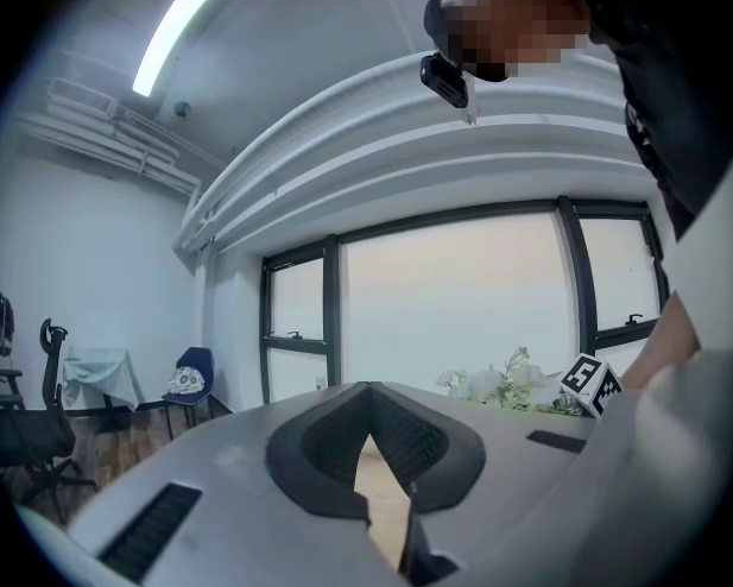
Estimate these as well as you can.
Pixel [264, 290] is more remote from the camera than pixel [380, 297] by 44 cm.
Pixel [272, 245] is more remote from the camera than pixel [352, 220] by 29 cm.
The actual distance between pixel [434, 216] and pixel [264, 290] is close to 165 cm.
